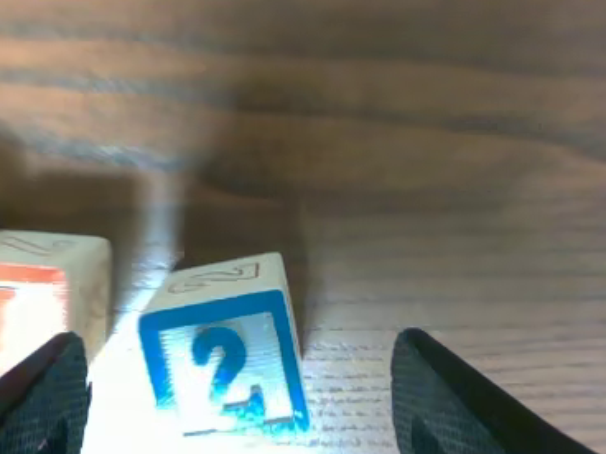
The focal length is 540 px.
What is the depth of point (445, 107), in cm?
12.5
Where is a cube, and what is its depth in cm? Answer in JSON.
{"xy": [12, 288], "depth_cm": 10.4}
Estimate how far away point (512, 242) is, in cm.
12.7
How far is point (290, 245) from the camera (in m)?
0.131
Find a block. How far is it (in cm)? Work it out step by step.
Location: (216, 326)
Opposite edges: (148, 364), (295, 340)
Apparent size = sqrt((295 - 148)^2 + (364 - 340)^2) = 149 px
True size: about 2.9 cm
Distance from the camera = focal length * true size / apparent size = 540 * 2.9 / 149 = 10.5 cm
